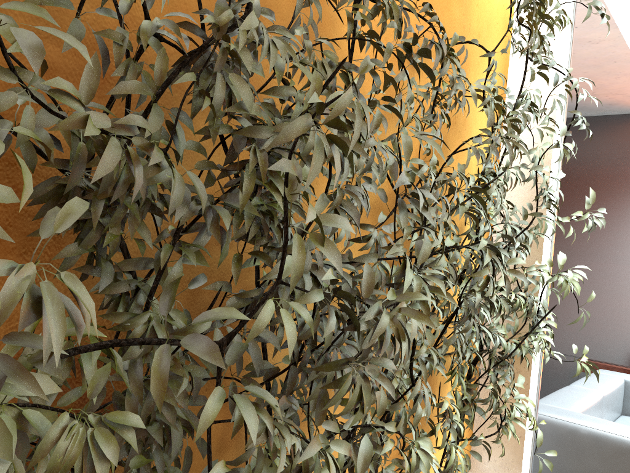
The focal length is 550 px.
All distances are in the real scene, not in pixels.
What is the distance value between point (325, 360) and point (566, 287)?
68.0 inches

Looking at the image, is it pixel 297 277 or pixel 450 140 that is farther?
pixel 450 140

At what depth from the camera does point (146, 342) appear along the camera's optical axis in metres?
0.72

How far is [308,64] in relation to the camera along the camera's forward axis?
1.10 m

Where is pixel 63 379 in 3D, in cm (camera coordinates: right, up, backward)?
(-37, -21, -81)

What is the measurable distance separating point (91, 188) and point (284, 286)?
1.36ft

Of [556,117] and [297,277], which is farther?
[556,117]

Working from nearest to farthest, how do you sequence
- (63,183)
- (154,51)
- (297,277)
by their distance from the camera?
1. (297,277)
2. (63,183)
3. (154,51)

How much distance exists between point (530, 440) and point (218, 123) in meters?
2.35

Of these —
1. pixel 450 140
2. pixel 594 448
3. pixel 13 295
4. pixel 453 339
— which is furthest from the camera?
pixel 594 448

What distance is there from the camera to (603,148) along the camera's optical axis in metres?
5.35

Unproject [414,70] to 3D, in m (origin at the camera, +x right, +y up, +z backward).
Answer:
(0.37, 0.62, -2.03)

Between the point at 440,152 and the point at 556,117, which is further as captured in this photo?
the point at 556,117

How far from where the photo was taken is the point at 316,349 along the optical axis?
1227mm

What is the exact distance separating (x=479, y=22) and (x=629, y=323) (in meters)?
3.88

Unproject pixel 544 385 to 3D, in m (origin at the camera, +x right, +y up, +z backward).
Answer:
(2.33, -1.51, -5.54)

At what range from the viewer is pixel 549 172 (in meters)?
2.38

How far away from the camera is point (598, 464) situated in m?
2.75

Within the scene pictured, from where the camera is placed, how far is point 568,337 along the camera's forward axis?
542cm

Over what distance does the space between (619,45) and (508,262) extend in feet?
9.77

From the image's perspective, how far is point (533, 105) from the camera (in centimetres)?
217

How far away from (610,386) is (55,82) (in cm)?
420

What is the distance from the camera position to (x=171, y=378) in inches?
40.3
